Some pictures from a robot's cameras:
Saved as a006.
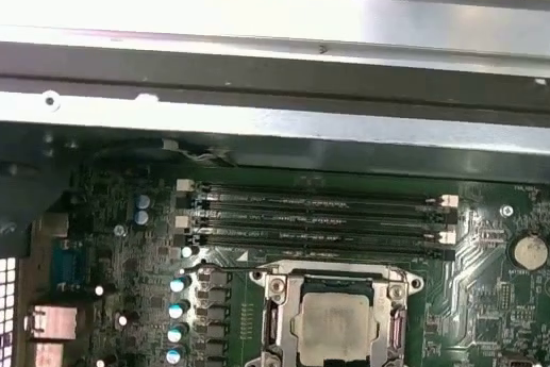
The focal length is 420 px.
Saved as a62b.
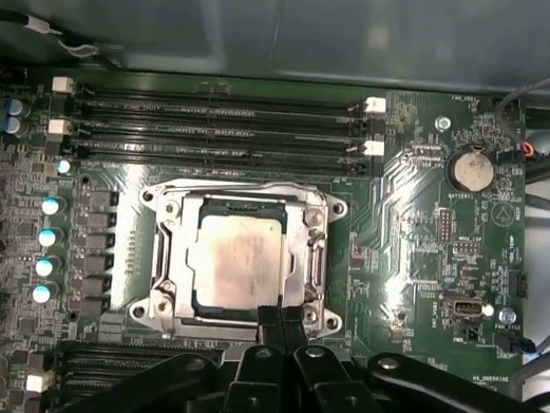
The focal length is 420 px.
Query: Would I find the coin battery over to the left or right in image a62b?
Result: Right.
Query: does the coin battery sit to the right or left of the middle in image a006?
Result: Right.
